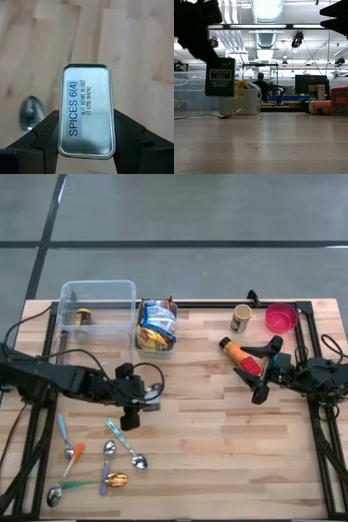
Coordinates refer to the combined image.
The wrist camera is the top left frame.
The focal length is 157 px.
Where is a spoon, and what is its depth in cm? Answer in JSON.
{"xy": [30, 111], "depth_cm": 20.5}
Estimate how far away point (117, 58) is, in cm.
25.8
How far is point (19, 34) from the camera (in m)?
0.283
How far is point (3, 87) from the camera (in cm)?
24.3
